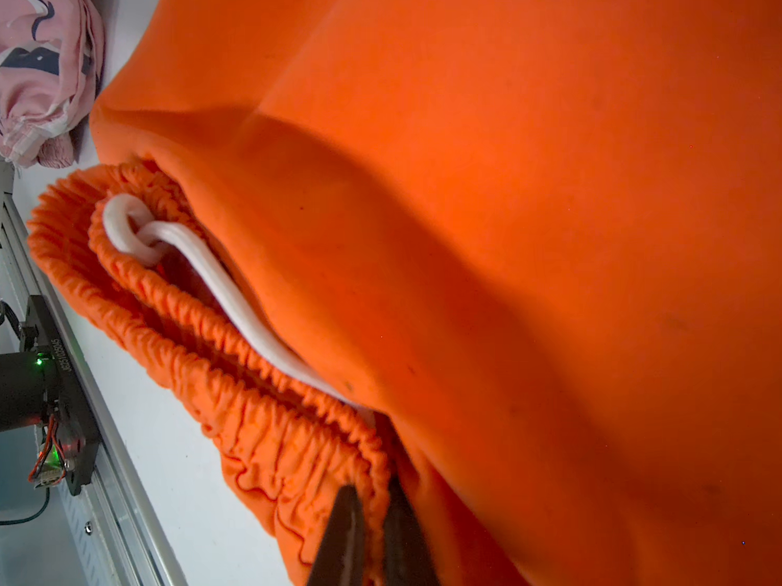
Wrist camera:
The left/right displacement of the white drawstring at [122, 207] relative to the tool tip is 70mm to the left.
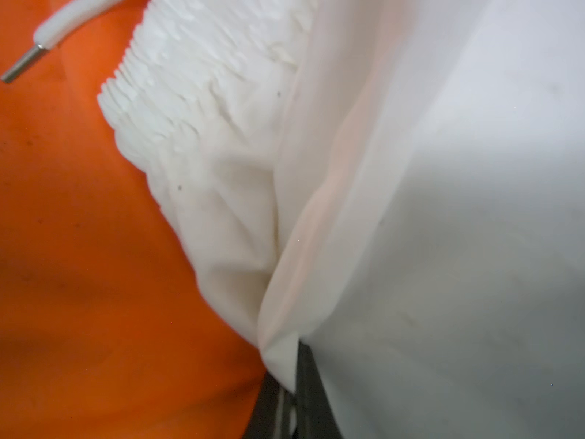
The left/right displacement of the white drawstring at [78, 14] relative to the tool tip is 82mm to the left.
